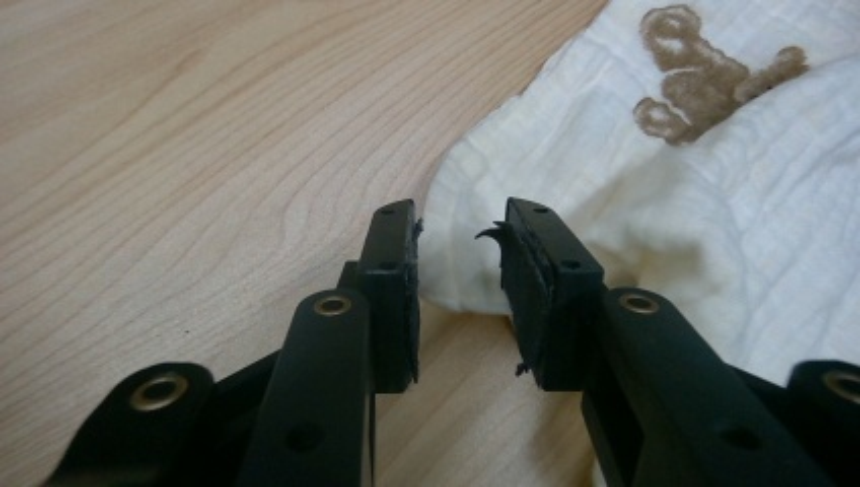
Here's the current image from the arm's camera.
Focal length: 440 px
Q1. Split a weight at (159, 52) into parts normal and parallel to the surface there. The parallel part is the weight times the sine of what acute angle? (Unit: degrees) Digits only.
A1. 0

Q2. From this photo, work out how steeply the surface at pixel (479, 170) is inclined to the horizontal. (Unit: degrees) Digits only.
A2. 9

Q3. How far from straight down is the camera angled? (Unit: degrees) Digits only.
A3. 22

